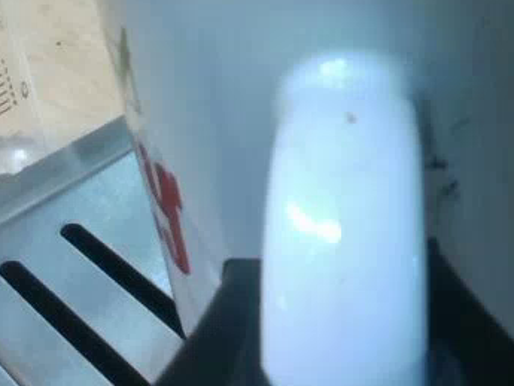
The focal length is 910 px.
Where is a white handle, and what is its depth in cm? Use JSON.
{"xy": [344, 237], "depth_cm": 9.0}
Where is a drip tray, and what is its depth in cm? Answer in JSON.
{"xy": [17, 322], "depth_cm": 18.5}
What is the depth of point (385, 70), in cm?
11.2
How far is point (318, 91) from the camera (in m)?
0.11
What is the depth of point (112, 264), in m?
0.20
